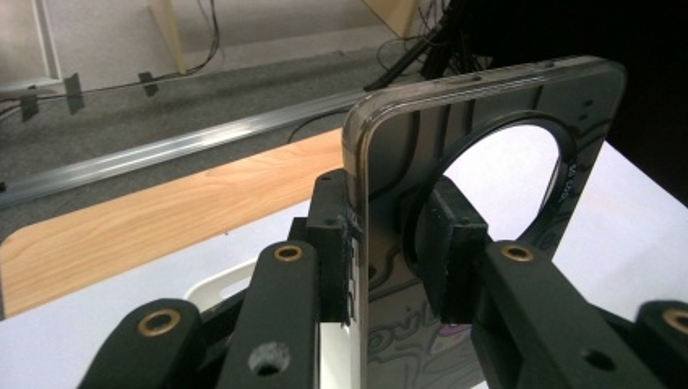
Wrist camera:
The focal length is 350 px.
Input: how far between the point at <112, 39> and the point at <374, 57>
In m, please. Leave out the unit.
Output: 1.21
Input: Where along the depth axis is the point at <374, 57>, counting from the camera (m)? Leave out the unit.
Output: 1.80
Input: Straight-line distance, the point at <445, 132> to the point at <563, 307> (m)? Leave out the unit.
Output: 0.04
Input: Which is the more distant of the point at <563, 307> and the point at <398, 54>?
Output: point at <398, 54>
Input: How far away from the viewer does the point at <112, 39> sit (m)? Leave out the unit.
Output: 1.56
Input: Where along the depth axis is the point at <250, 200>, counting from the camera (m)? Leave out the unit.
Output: 0.43
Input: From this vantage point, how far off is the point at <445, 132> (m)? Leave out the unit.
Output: 0.08
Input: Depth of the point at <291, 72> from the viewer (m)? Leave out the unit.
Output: 1.63
